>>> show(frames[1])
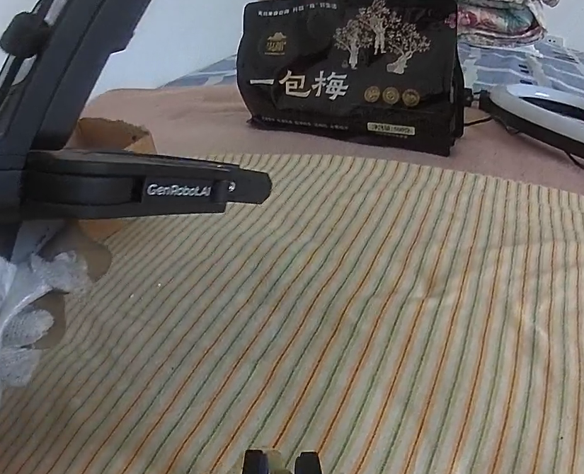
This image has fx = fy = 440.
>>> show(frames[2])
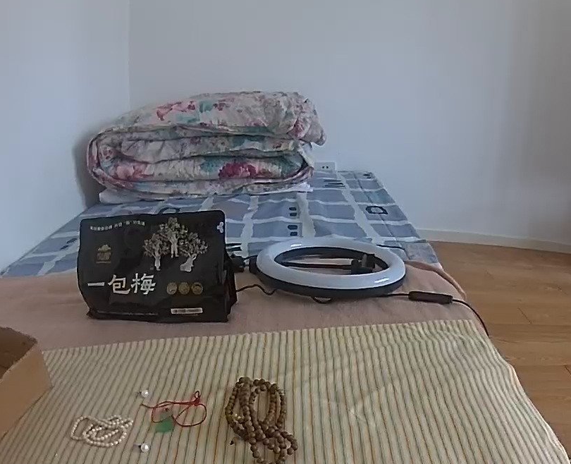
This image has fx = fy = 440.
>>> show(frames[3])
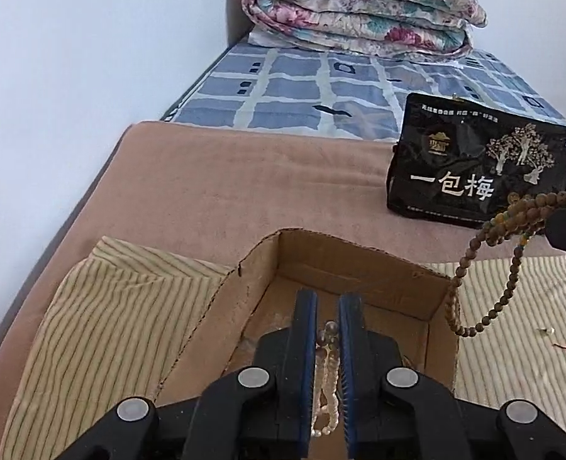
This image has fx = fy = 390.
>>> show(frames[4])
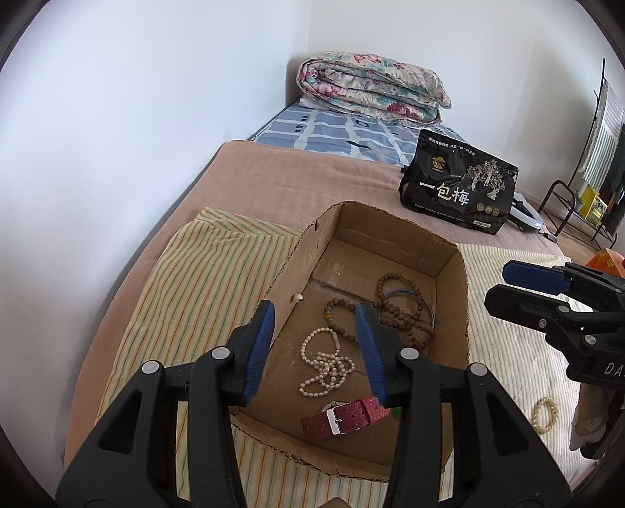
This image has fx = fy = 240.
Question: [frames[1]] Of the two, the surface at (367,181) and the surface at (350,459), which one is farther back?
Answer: The surface at (367,181) is more distant.

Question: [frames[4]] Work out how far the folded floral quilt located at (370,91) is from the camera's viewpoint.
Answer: Roughly 0.919m.

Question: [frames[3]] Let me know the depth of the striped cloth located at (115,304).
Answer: 0.338m.

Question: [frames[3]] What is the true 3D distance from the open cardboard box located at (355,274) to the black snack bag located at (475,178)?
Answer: Close to 0.215m.

